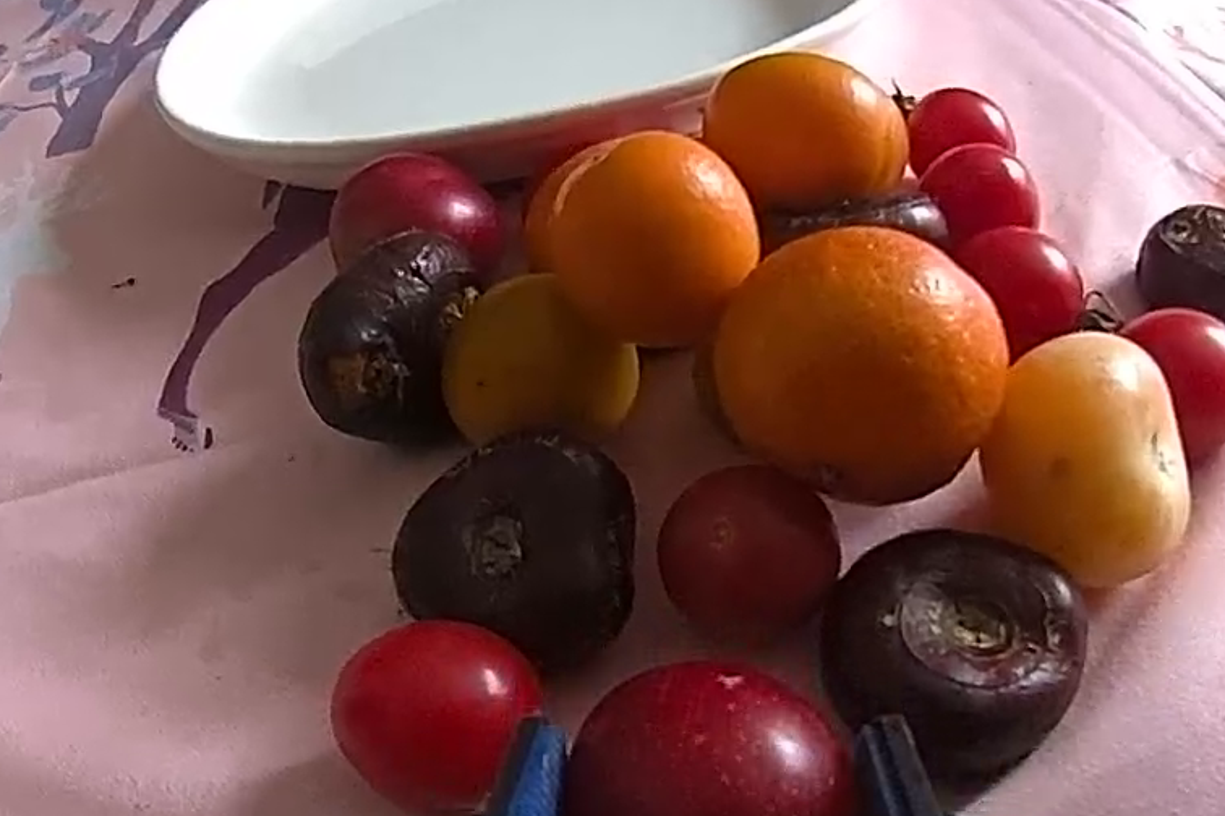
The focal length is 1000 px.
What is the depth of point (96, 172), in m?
0.31
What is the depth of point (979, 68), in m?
0.30
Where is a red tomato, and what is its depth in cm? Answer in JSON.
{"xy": [428, 698], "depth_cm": 13.8}
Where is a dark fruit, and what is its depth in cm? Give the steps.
Position in the image: (950, 633)
Edge pixels: (847, 575), (1062, 716)
Apparent size = sqrt((1062 - 847)^2 + (716 - 575)^2) = 257 px
Physical size ≈ 3.9 cm
Depth = focal length * physical size / apparent size = 1000 * 3.9 / 257 = 15.2 cm
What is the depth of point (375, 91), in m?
0.31
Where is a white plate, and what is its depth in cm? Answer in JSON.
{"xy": [491, 26], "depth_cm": 33.2}
